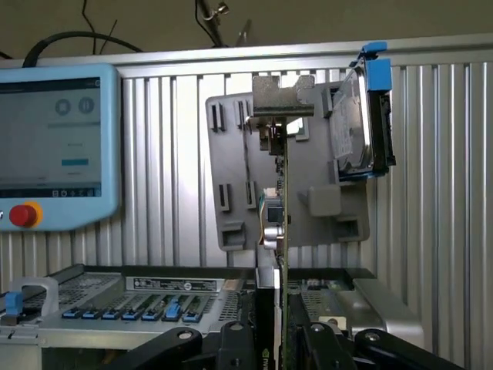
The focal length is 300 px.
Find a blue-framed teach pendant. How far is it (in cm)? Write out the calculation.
Position in the image: (53, 146)
Edges: (60, 67), (60, 230)
Span in the image = 230 - 67 = 163 px
Physical span ~ 22.4 cm
Depth = focal length * physical span / span in the image = 300 * 22.4 / 163 = 41.2 cm
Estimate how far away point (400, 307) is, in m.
0.275
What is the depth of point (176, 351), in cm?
8.6
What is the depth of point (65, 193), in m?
0.415
